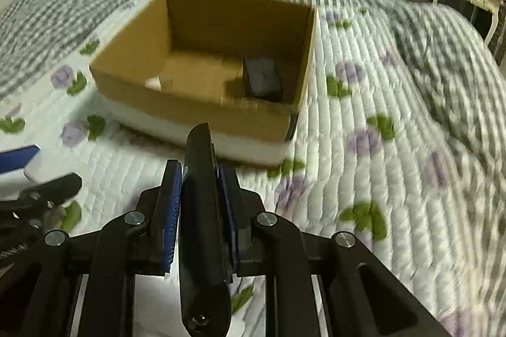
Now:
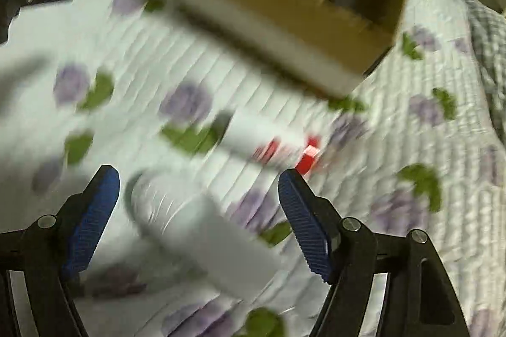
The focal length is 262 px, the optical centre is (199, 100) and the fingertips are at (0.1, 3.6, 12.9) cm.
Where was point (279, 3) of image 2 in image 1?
[193, 111]
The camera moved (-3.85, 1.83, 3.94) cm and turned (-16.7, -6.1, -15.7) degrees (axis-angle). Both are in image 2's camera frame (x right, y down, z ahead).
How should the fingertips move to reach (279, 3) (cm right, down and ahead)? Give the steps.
Same point in image 1: (193, 111)
Lens distortion: too large to triangulate
Depth by eye ≈ 18.9 cm
Right of the camera ≈ 6.3 cm
Down from the camera ≈ -7.7 cm
From the fingertips = (right, down, depth) - fingertips = (6.3, -7.7, 18.9) - (0.1, 3.6, 12.9) = (6.2, -11.3, 6.0) cm
Between the fingers? no
